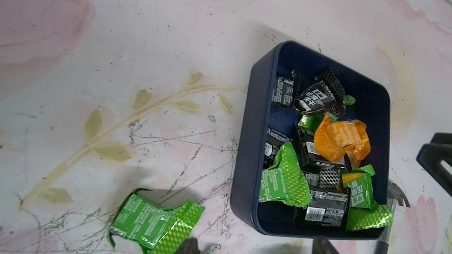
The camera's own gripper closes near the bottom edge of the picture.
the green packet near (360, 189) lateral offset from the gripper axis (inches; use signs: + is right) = 5.3
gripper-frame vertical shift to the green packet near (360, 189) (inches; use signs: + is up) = -4.1
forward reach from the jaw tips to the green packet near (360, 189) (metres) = 0.152
